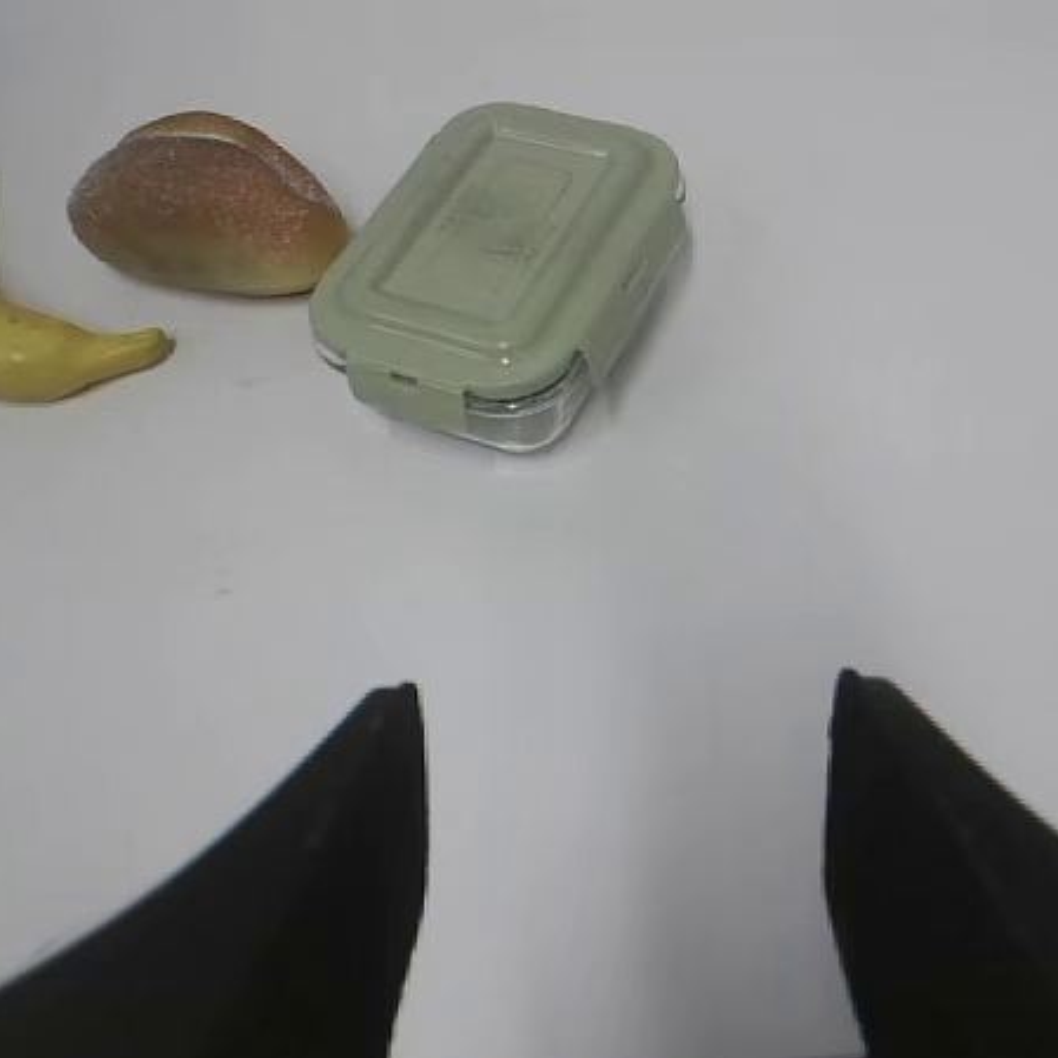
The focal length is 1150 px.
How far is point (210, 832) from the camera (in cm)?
35.8
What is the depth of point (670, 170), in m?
0.439
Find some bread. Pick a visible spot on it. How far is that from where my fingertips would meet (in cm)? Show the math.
Where the fingertips would meet: pixel (624, 765), depth ≈ 12.1 cm
Bread: pixel (196, 201), depth ≈ 44.8 cm
Forward = object depth - fingertip depth = 44.8 - 12.1 = 32.7 cm
Right of the fingertips ≈ -16.8 cm
Down from the fingertips ≈ -14.9 cm
Straight-line distance = sqrt(forward^2 + right^2 + down^2) = sqrt(32.7^2 + (-16.8)^2 + (-14.9)^2) = 39.7 cm
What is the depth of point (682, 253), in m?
0.494
